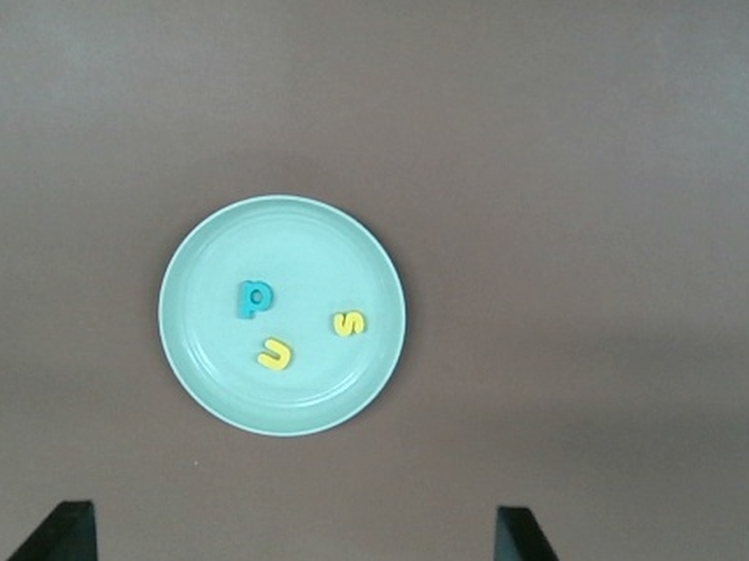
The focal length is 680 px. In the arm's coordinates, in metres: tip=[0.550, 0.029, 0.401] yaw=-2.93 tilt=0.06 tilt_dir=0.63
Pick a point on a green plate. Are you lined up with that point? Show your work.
Green plate: pixel (307, 246)
Where the gripper would land: (353, 280)
Offset right in the picture ≈ -0.036 m
Offset up in the picture ≈ 0.028 m
Picture right, in the arm's axes = (cos(yaw), sin(yaw)) = (cos(-2.93), sin(-2.93)) = (-0.978, -0.210)
Picture up, in the arm's axes = (-sin(yaw), cos(yaw)) = (0.210, -0.978)
Move = offset right × picture right + offset up × picture up = -0.036 × (-0.978, -0.210) + 0.028 × (0.210, -0.978) = (0.041, -0.020) m
New position = tip + move = (0.550, 0.029) + (0.041, -0.020) = (0.591, 0.009) m
Length of the move = √(0.041² + (-0.020)²) = 0.046 m
Lined up (within 0.02 m)? 0.046 ≥ 0.02, so no
